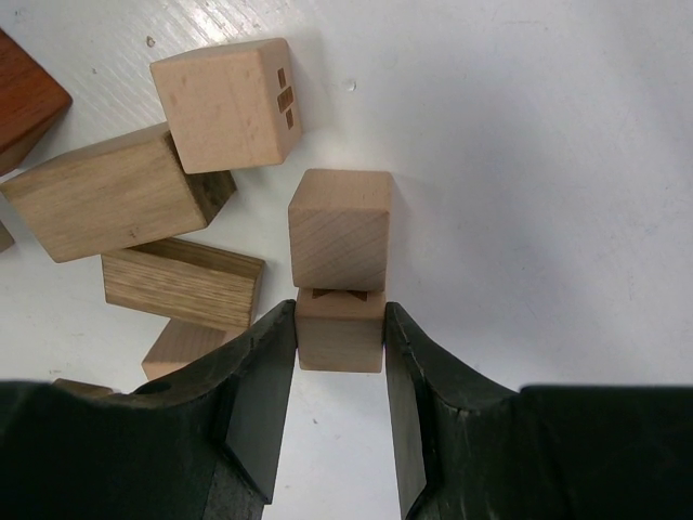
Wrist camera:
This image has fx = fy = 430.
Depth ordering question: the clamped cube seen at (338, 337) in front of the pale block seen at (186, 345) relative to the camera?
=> yep
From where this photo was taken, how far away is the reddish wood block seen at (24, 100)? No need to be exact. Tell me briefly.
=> Close to 13 cm.
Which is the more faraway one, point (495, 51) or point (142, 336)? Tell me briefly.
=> Point (142, 336) is further.
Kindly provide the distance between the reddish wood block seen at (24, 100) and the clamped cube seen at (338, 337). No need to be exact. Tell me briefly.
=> ~13 cm
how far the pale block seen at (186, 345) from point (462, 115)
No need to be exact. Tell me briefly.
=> Roughly 14 cm.
